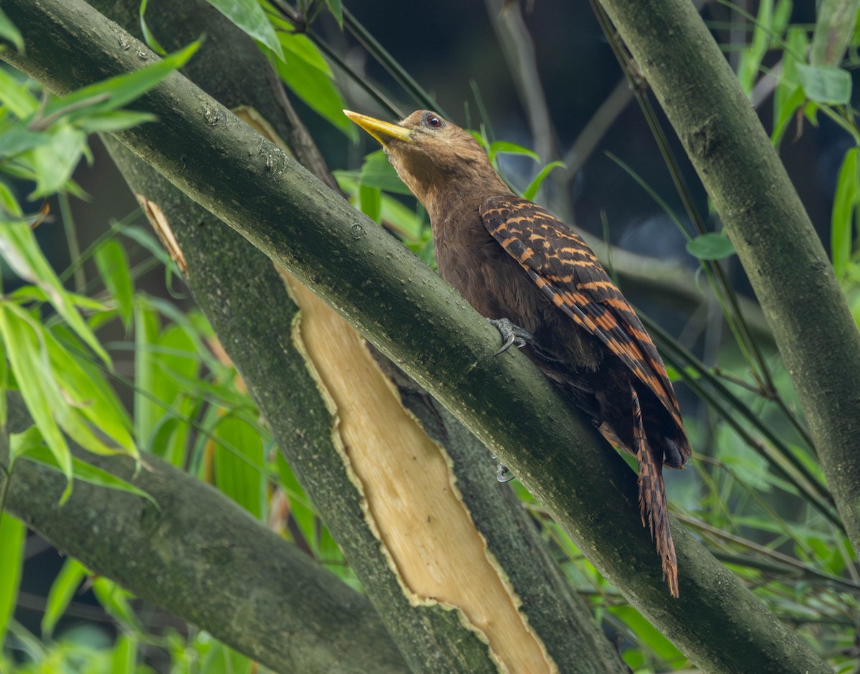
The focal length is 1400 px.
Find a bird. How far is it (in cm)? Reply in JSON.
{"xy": [542, 300], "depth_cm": 66.6}
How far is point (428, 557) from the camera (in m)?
0.601
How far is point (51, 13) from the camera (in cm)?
48.6
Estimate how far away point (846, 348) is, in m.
0.589
